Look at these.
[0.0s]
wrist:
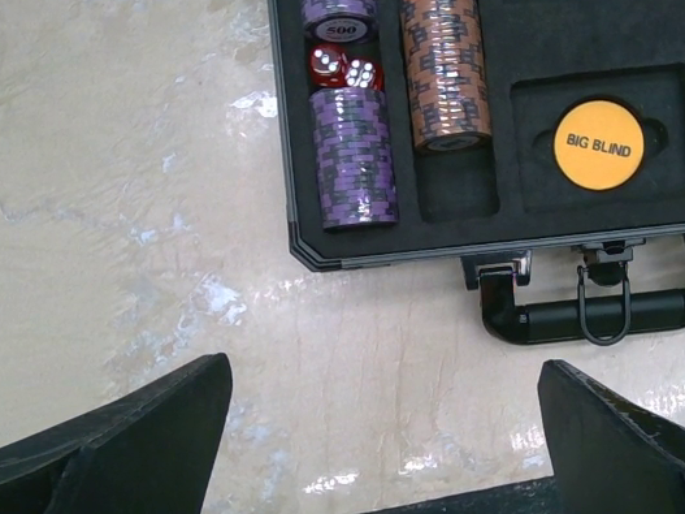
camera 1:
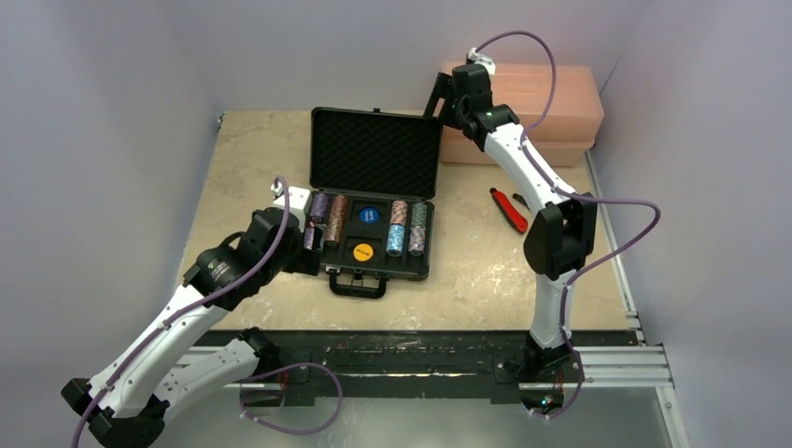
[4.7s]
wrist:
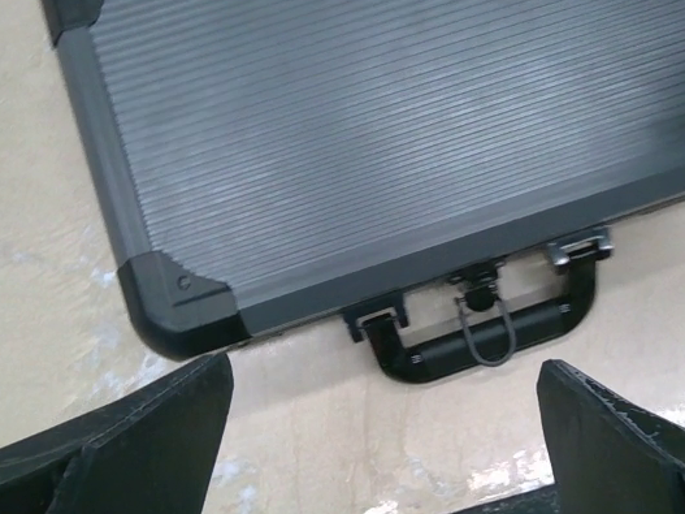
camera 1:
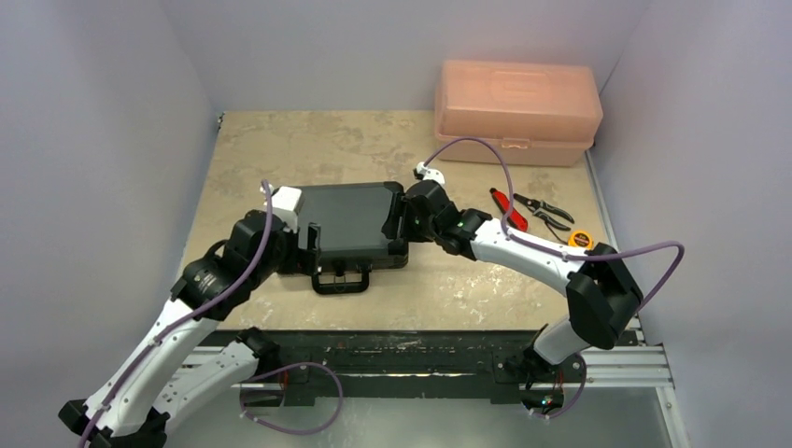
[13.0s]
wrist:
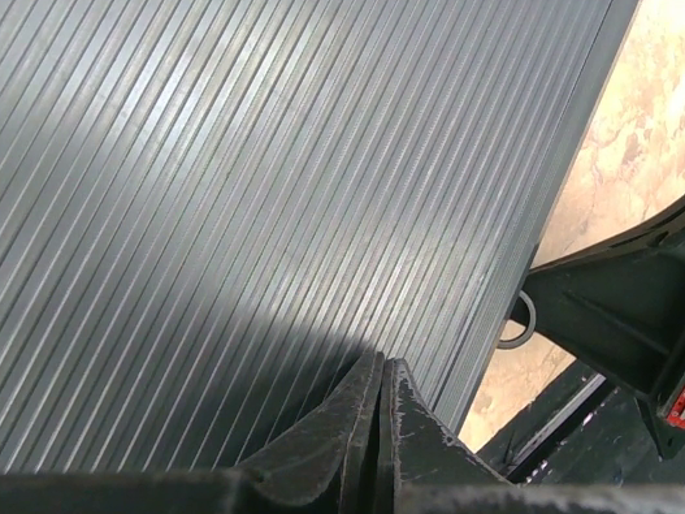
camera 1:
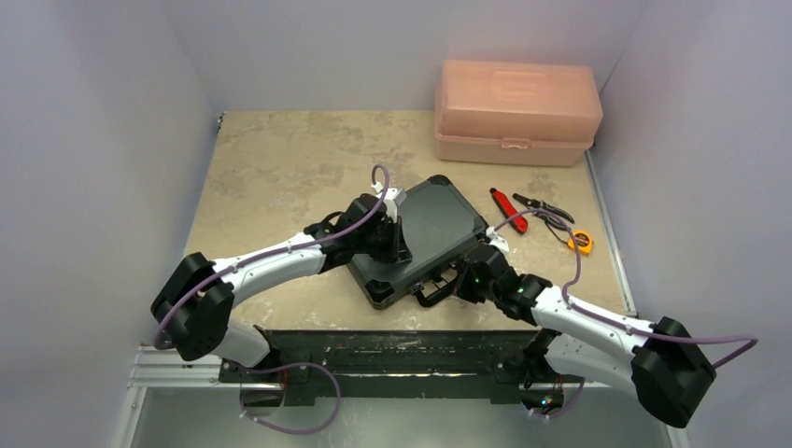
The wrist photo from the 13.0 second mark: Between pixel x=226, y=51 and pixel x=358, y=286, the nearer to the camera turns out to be pixel x=226, y=51.
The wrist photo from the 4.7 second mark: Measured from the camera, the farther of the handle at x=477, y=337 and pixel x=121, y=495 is the handle at x=477, y=337.
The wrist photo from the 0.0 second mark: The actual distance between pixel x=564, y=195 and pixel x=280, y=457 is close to 232mm.
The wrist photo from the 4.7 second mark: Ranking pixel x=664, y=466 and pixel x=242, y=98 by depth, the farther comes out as pixel x=242, y=98.
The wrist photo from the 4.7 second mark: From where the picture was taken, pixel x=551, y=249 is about 271mm away.
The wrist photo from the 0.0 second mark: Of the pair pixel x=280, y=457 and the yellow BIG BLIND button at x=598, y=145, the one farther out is pixel x=280, y=457.
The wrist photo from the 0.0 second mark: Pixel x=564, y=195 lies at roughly 289mm from the camera.
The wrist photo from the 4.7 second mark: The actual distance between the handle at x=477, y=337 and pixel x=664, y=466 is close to 261mm.
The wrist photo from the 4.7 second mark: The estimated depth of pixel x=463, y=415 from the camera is 346mm.
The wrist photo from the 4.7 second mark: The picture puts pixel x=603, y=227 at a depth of 267mm.
